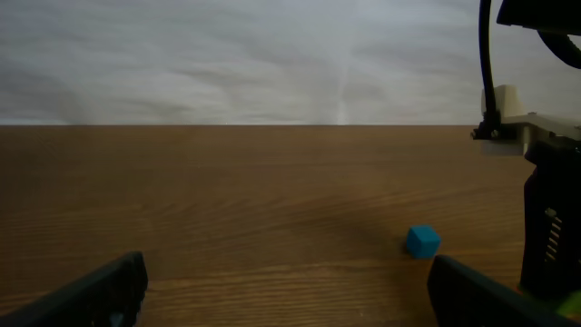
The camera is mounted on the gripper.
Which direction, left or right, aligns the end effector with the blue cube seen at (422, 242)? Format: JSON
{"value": "right"}
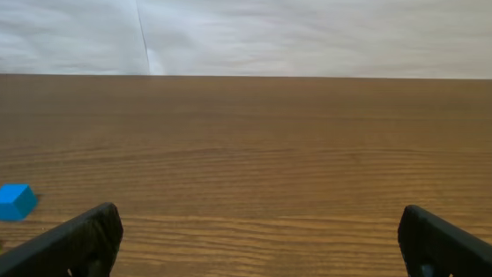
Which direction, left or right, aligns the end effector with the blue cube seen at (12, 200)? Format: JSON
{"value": "left"}
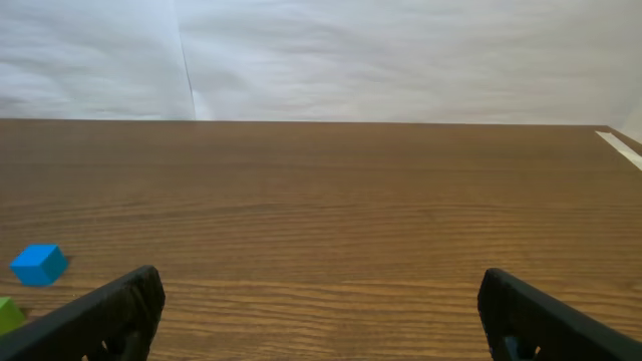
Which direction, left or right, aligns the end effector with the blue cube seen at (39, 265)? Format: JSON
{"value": "left"}
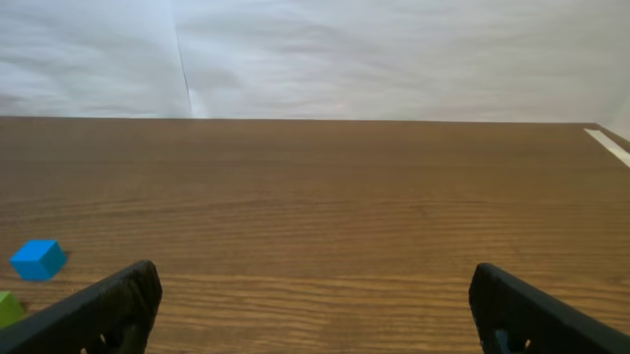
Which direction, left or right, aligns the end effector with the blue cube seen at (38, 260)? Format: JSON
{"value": "left"}
